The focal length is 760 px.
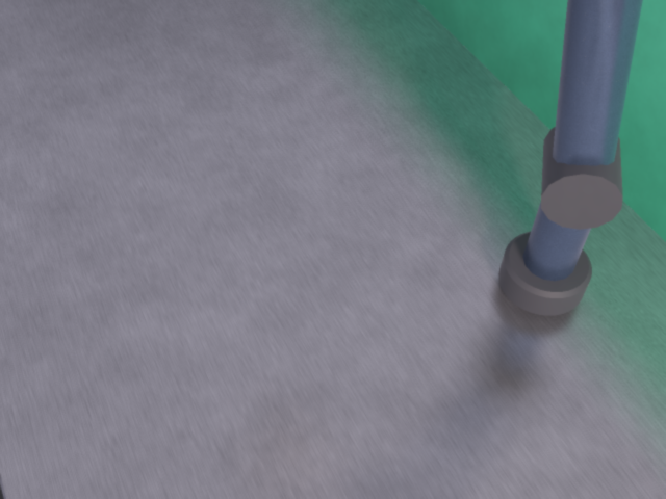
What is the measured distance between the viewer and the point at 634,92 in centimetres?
85.1

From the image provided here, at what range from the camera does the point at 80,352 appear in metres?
0.676

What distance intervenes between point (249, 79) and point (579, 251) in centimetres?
46.0

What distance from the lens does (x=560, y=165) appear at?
23.35 inches

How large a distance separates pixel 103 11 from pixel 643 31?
0.674 m

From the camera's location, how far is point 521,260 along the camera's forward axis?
70.5 centimetres

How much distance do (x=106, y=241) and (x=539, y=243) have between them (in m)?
0.417

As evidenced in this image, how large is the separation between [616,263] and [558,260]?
0.378 feet

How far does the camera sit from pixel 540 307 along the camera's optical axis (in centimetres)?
69.6

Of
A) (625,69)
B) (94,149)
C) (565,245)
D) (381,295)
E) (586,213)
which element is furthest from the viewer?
(94,149)

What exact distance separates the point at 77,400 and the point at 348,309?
0.250 metres

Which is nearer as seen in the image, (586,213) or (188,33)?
(586,213)

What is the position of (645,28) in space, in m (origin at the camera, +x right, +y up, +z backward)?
(0.331, 0.234, -0.804)

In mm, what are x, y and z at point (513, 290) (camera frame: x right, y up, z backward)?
(167, -38, -703)

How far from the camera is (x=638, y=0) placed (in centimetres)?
48.4

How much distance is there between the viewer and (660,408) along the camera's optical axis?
64.9 centimetres

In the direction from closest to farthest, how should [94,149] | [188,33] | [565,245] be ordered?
[565,245] → [94,149] → [188,33]

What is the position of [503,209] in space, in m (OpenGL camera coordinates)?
(0.178, 0.042, -0.794)

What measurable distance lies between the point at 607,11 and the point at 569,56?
0.046m

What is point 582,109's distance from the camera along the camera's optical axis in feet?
1.788

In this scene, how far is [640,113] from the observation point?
854mm

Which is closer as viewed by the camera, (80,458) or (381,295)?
(80,458)

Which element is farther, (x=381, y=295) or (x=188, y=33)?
(x=188, y=33)
